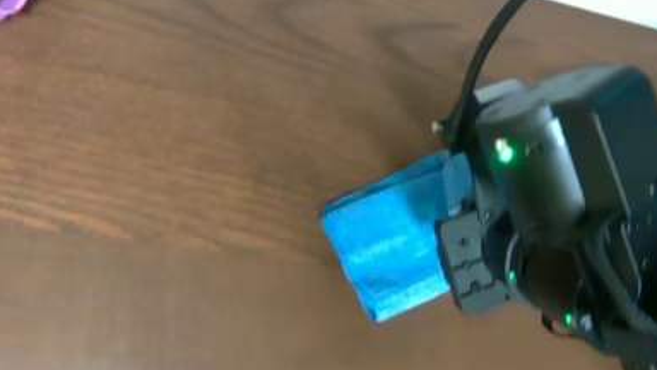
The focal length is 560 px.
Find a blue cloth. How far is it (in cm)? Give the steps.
Pixel: (380, 220)
Opposite edges: (386, 178), (440, 293)
Apparent size = √((440 - 386)² + (293 - 178)²) = 127 px
True size ≈ 11.1 cm
Depth = focal length · true size / apparent size = 560 · 11.1 / 127 = 48.9 cm
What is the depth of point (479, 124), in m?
0.243
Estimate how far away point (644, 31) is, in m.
0.682
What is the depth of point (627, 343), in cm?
21.6
